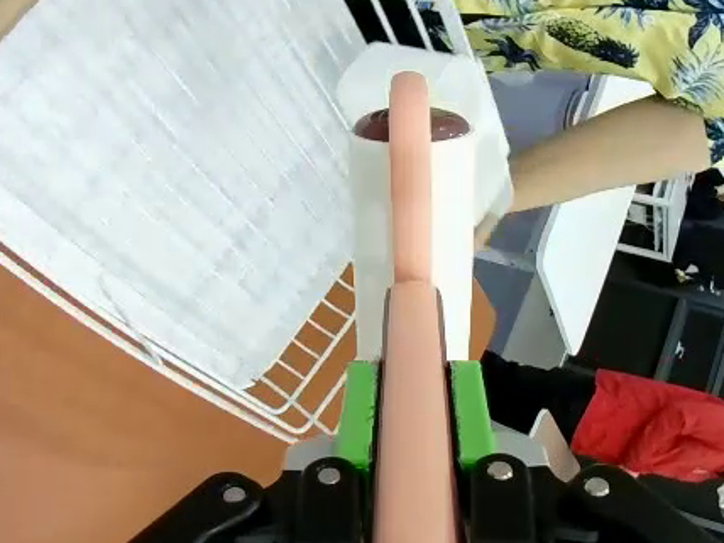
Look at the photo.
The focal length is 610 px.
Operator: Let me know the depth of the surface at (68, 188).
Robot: About 40 cm.
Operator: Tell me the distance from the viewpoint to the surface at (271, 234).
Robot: About 58 cm.
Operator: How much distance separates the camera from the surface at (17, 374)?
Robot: About 39 cm.
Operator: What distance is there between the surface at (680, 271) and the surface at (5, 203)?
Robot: About 543 cm.
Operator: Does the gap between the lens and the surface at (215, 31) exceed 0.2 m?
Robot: Yes.
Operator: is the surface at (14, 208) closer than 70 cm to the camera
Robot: Yes.
